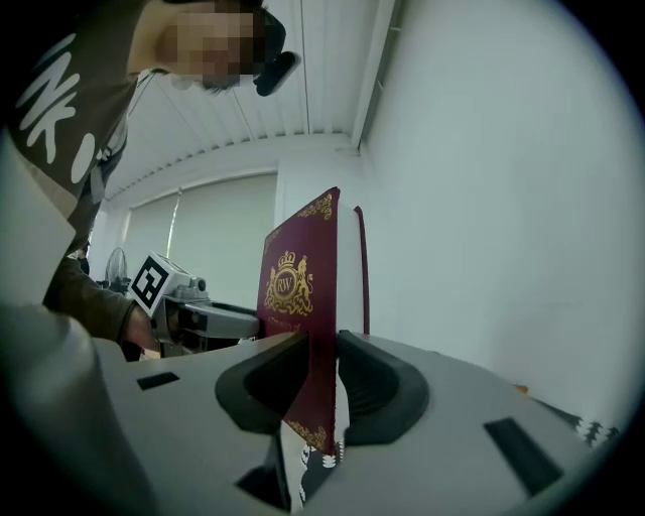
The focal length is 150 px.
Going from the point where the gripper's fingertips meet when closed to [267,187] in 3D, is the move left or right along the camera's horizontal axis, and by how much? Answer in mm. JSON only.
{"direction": "left", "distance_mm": 682}

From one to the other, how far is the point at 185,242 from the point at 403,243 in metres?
2.545

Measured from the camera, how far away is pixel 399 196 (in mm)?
1062

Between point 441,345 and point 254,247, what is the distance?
1842 mm

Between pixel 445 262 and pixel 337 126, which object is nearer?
pixel 445 262

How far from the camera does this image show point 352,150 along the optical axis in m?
1.616

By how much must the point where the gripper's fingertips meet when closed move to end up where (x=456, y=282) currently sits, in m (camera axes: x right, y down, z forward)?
(0.669, 0.070, 0.506)

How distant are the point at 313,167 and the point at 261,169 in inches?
26.91

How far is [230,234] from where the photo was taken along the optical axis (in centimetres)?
165.2

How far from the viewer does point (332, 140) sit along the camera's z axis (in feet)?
5.092

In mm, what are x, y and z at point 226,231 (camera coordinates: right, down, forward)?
(-1181, -326, 1660)

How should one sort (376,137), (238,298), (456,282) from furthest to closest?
(238,298) → (376,137) → (456,282)

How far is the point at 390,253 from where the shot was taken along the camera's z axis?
1278mm

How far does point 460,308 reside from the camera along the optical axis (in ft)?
1.907

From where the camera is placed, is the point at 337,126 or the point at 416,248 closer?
the point at 416,248

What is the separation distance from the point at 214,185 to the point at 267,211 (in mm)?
1012

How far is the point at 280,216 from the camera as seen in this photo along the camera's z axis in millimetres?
1513

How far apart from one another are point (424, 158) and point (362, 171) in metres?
0.985

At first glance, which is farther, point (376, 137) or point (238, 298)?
point (238, 298)

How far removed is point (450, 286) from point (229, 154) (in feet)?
8.430

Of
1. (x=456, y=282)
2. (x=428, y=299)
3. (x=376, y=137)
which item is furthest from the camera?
(x=376, y=137)

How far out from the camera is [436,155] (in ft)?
2.004

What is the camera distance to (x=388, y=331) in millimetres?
1267

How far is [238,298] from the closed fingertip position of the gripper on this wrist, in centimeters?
175.6

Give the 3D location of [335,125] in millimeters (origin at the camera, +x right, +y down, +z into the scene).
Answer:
(139, -1545, 1439)

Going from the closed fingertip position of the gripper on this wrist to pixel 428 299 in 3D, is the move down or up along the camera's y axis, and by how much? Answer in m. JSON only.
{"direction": "down", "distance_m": 0.210}

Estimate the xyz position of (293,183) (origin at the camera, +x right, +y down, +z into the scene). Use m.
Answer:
(-0.324, -0.820, 1.570)
